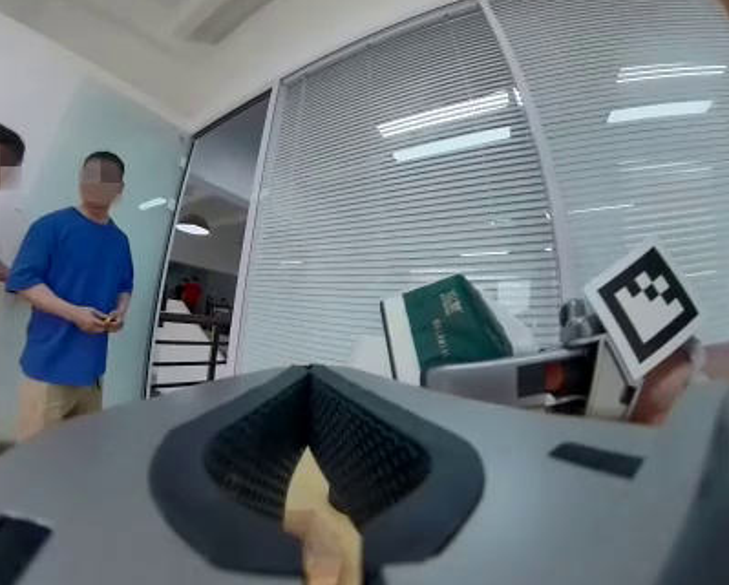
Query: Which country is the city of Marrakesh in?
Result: Marrakesh is in Morocco.
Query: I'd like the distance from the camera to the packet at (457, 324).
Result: roughly 8.5 inches
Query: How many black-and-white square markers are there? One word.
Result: One
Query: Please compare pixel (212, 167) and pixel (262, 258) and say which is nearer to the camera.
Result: pixel (262, 258)
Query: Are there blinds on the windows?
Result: Yes, horizontal blinds.
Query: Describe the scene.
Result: A gripper's dark jaws hold a pale yellowish object in the foreground of an indoor room. A man in a blue T-shirt stands on the left near an open doorway, with part of another person at the edge. Behind the gripper are large windows with blinds, a green packet and a black-and-white square marker.
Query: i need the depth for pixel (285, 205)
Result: roughly 41.1 inches
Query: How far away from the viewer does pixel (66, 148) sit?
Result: roughly 32.3 inches
